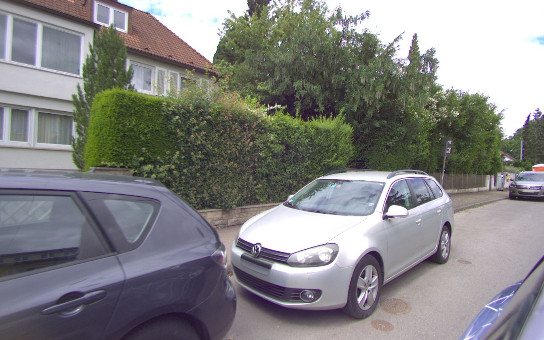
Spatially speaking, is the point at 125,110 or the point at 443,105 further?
the point at 443,105

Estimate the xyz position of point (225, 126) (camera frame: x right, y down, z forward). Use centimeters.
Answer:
(-92, -84, 607)

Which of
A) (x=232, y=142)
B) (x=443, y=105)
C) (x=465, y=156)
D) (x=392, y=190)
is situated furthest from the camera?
(x=465, y=156)

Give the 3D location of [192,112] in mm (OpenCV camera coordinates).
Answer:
(-1505, -1048, 5605)

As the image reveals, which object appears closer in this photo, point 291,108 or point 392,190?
point 392,190

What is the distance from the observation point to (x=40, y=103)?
10.4 m

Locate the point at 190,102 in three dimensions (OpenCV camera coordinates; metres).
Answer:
(-1.56, -1.23, 5.64)

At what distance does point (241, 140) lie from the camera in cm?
638

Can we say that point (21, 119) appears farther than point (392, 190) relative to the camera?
Yes

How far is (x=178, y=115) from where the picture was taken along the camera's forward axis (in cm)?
507

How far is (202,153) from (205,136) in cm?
34

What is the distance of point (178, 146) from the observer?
5.48 m

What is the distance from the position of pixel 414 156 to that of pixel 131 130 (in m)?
10.9

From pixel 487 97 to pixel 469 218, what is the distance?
9.79 m

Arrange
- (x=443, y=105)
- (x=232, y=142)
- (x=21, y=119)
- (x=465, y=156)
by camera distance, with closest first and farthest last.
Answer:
1. (x=232, y=142)
2. (x=21, y=119)
3. (x=443, y=105)
4. (x=465, y=156)

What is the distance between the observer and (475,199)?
13150 mm

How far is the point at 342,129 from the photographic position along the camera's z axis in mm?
8701

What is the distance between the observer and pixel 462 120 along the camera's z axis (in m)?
13.9

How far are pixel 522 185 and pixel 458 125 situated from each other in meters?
5.78

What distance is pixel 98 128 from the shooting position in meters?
4.89

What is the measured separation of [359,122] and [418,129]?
8.97 feet

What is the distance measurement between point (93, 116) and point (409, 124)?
10881mm

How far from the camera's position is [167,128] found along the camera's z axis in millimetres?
5270
